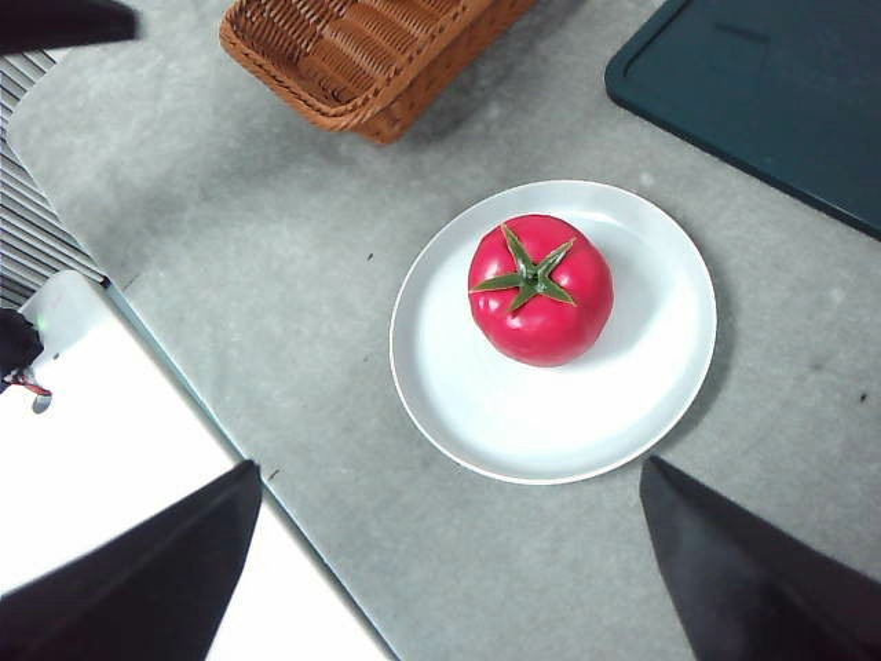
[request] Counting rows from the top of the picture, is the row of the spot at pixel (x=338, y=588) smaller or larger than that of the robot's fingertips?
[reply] larger
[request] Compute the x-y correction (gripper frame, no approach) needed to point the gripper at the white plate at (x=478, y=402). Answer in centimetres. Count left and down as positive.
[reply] (-1.5, 10.0)
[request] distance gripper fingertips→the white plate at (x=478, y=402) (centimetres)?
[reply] 24.1
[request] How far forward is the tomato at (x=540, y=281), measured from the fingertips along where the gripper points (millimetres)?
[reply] 194
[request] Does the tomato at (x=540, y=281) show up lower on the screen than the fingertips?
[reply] no
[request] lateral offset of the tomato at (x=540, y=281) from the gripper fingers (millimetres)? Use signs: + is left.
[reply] -44
